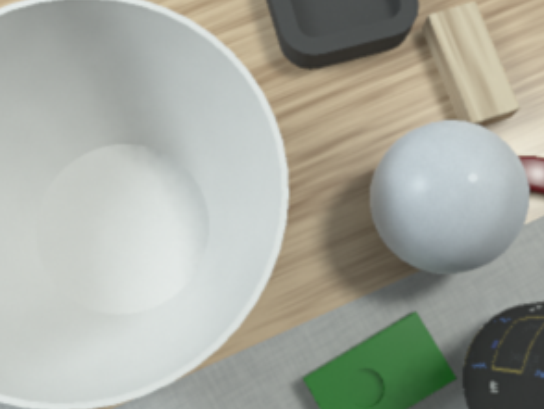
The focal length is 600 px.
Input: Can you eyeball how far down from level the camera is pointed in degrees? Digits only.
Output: 77
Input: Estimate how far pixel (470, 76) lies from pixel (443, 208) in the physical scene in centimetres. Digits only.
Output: 9.7
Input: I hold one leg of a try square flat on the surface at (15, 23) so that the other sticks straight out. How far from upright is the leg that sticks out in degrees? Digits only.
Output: 79
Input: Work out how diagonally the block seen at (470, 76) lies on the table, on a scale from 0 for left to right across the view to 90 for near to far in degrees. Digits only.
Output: 72
